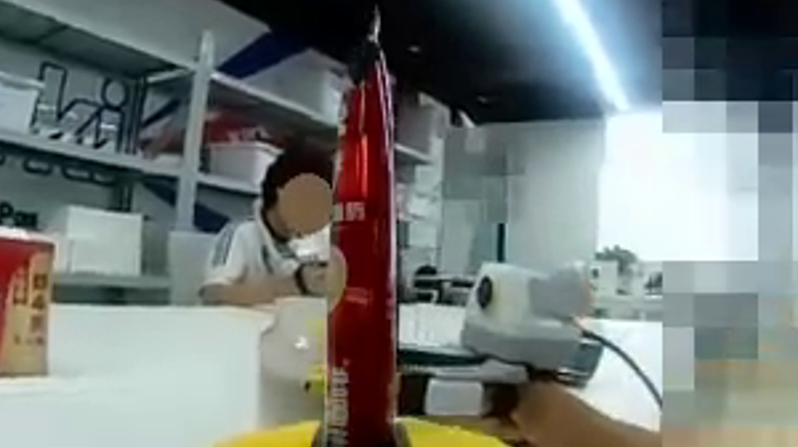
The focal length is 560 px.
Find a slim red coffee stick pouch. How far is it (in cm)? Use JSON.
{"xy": [363, 200], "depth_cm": 9.8}
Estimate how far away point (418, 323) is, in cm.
156.1
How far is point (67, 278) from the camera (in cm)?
213.2
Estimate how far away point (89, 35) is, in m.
2.373
